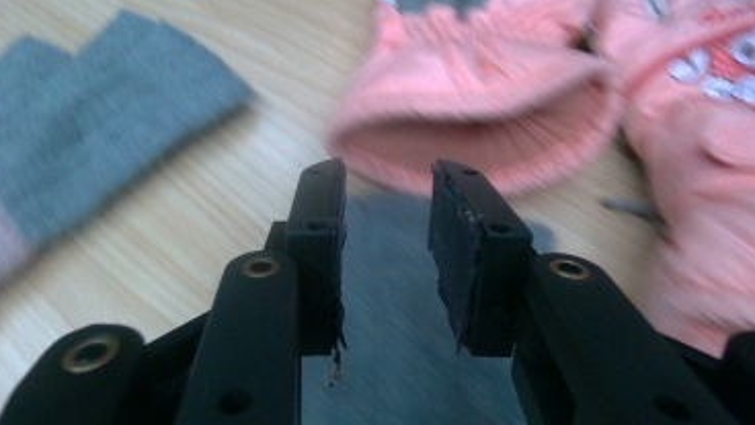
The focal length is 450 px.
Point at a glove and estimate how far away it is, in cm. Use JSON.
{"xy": [477, 91], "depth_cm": 14.0}
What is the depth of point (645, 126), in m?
0.167
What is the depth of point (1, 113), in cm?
18.3
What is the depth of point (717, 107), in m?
0.150
